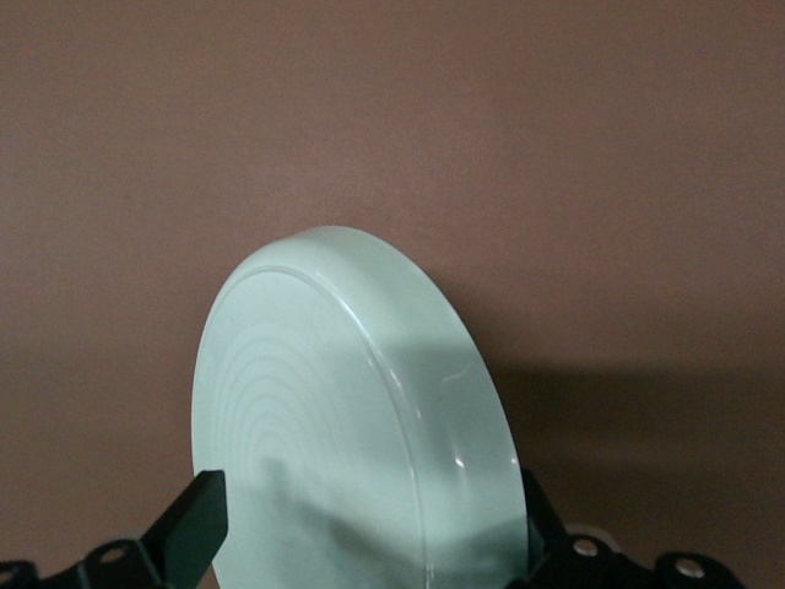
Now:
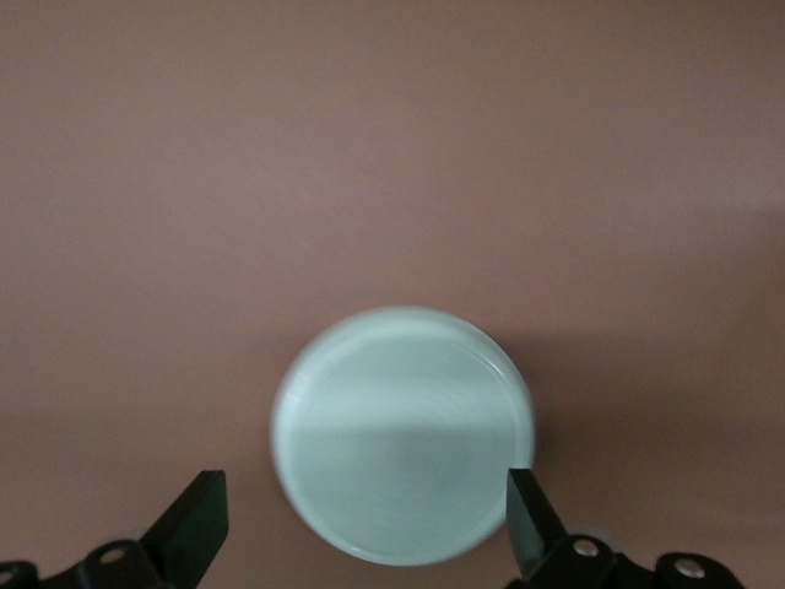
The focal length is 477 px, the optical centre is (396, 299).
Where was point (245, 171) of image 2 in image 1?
[105, 56]
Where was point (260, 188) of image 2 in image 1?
[122, 77]
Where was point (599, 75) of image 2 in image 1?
out of view
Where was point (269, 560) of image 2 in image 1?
hidden
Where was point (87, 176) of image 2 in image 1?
out of view
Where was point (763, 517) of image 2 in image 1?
out of view
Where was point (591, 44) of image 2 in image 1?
out of view
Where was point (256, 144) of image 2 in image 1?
[117, 21]
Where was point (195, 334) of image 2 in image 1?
[50, 264]
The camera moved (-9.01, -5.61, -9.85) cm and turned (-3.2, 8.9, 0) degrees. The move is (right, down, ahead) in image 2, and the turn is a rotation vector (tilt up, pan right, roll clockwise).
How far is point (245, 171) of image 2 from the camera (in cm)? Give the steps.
Same point in image 1: (105, 56)
Lens distortion: small
With the camera's turn undone = (105, 56) rotated by (3.2, -8.9, 0) degrees = (-21, -11)
Parallax in x = -21 - 245 = -266 px
Pixels from centre = -21 - 396 = -417 px
Depth = (focal length · move right - pixels from centre · move ahead) / parallax = (477 · (-9.01) - (-417) · (-9.85)) / (-266) = (-4297.77 - 4107.45) / (-266) = -8405.22 / (-266) = 31.6 cm
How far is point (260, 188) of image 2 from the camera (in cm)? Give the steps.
Same point in image 1: (122, 77)
Lens distortion: small
With the camera's turn undone = (122, 77) rotated by (3.2, -8.9, 0) degrees = (2, 16)
Parallax in x = 2 - 260 = -258 px
Pixels from centre = 2 - 396 = -394 px
Depth = (focal length · move right - pixels from centre · move ahead) / parallax = (477 · (-9.01) - (-394) · (-9.85)) / (-258) = (-4297.77 - 3880.9) / (-258) = -8178.67 / (-258) = 31.7 cm
